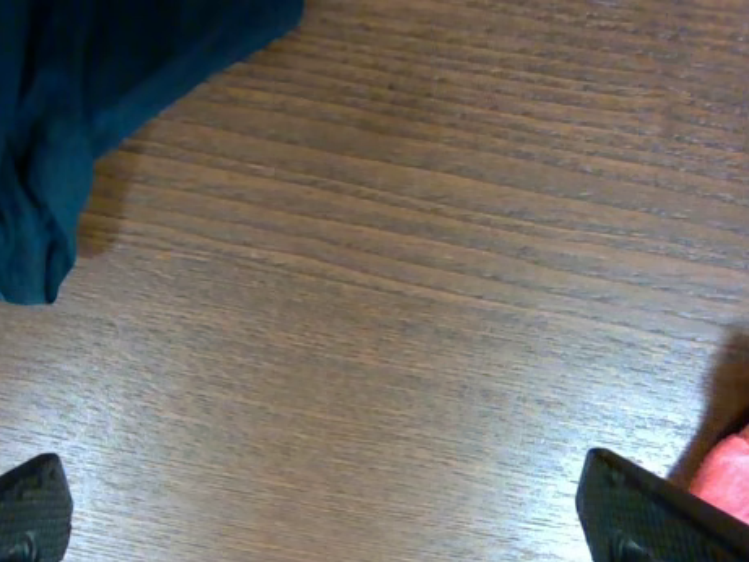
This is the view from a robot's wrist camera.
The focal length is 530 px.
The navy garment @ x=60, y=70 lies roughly 108 millimetres from the fingertips.
